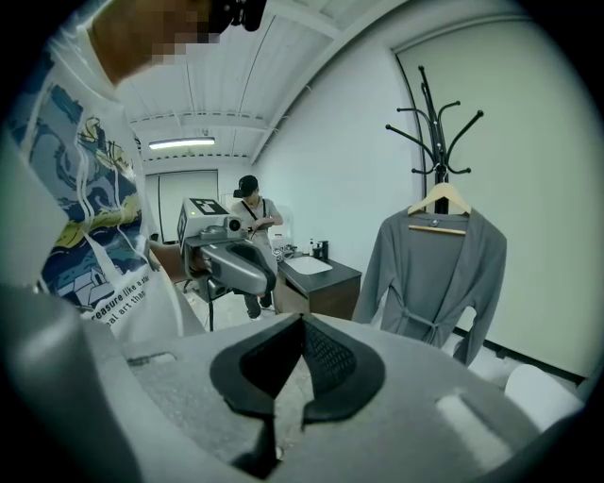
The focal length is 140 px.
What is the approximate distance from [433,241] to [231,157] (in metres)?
4.267

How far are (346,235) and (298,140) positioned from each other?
4.251ft

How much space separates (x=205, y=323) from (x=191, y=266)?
1653mm

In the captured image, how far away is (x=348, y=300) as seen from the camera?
2.848 ft

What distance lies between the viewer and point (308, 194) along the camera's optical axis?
4.699 feet

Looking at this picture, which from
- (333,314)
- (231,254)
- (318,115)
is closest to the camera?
(231,254)

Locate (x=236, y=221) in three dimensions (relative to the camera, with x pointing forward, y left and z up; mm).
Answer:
(206, 102, 29)

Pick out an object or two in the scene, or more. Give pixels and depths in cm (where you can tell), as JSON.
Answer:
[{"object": "robe", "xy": [431, 279], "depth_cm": 35.0}, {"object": "black coat rack", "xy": [435, 131]}, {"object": "person", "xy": [252, 225], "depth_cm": 118.3}]

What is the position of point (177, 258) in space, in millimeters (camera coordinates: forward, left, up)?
(197, 214, -31)

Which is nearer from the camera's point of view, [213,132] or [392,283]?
[392,283]

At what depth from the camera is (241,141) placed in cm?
255.2

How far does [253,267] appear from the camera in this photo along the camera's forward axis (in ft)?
0.471

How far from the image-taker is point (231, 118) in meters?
1.683

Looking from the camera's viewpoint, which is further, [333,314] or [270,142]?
[270,142]

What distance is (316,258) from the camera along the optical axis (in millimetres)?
1263

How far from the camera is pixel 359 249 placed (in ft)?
3.079

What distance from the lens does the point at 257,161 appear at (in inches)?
129.80

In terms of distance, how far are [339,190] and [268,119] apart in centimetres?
199.7
